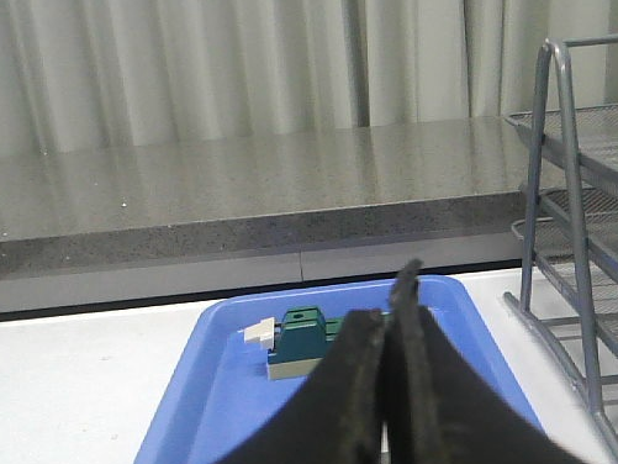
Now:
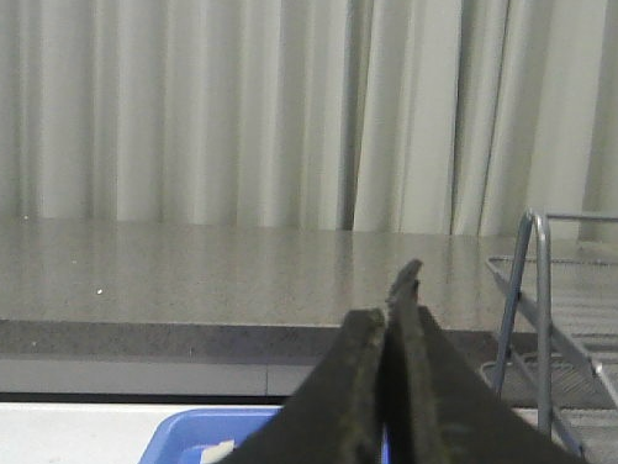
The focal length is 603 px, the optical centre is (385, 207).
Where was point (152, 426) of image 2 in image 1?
[193, 319]
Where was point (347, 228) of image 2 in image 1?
[363, 125]
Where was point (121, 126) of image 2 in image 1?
[119, 47]
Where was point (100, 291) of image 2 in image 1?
[125, 204]
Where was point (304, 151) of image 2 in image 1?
[308, 50]
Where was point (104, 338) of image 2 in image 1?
[134, 244]
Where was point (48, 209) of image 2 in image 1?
[65, 143]
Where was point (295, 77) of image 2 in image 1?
out of view
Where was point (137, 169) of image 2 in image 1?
[144, 91]
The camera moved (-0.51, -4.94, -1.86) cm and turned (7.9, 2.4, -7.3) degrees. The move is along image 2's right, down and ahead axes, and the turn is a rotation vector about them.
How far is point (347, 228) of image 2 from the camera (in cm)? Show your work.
Match in image 1: (363, 125)
Lens distortion: small
With the camera's turn undone = (363, 125) rotated by (-7.9, -2.4, 7.3) degrees = (343, 205)
Disparity in y = 205 − 228 = -23 px
Pixels from centre = 205 − 207 = -2 px
Depth = (focal length × move down − pixels from centre × move ahead) / disparity = (603 × (-4.94) − (-2) × (-1.86)) / (-23) = (-2978.82 − 3.72) / (-23) = -2982.54 / (-23) = 129.7 cm
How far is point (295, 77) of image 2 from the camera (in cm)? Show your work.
Match in image 1: out of view, so can't triangulate
Depth ≈ 124.9 cm
